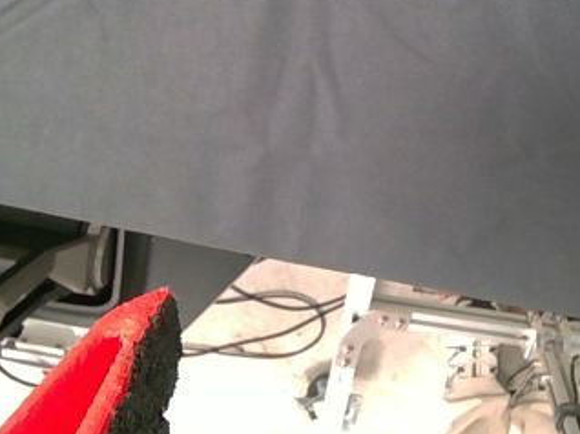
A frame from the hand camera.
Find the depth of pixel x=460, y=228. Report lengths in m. 0.288
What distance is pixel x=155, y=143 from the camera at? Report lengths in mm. 282
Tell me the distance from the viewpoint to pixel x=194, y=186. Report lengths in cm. 29.0
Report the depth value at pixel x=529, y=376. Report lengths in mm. 1517
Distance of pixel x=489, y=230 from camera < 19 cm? No
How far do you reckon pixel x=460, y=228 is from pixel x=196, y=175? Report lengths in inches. 4.3
